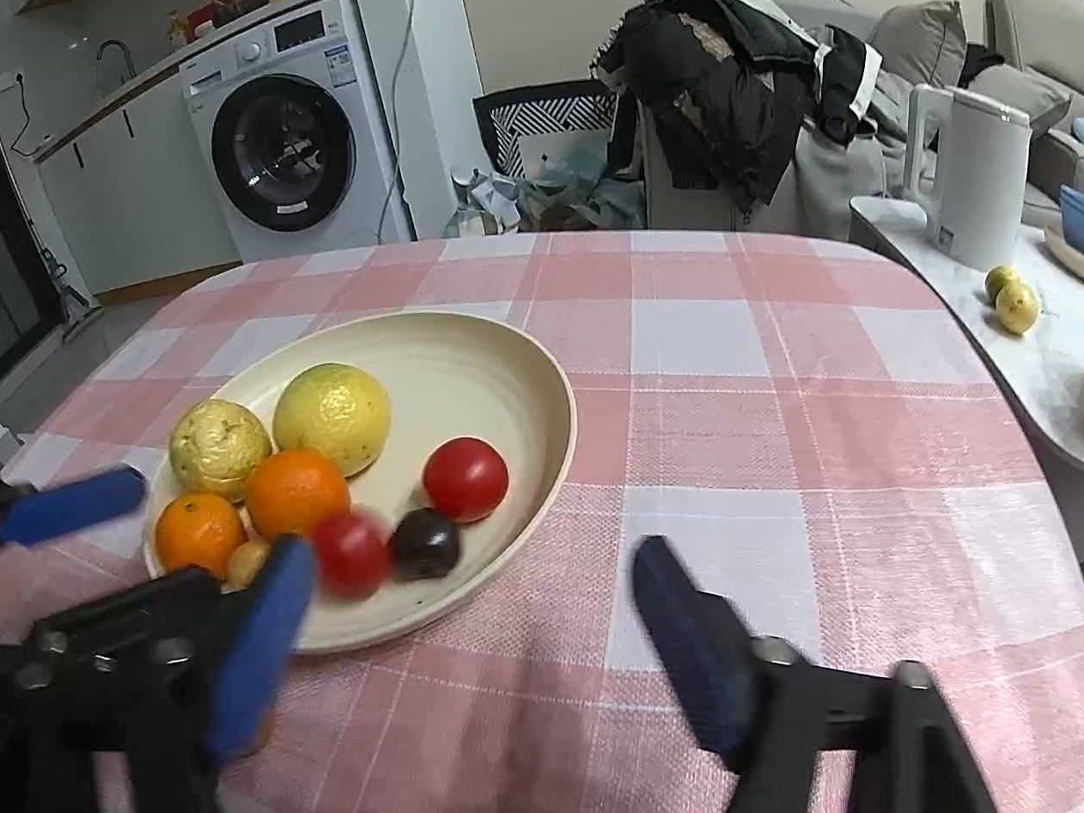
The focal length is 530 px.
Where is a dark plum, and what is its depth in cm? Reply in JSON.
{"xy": [424, 542], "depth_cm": 17.9}
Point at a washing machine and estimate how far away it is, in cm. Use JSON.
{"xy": [294, 137], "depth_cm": 140.0}
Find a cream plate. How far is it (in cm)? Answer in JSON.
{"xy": [500, 351], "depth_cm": 26.9}
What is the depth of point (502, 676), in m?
0.157
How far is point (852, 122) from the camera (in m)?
0.738
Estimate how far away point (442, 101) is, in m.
1.371
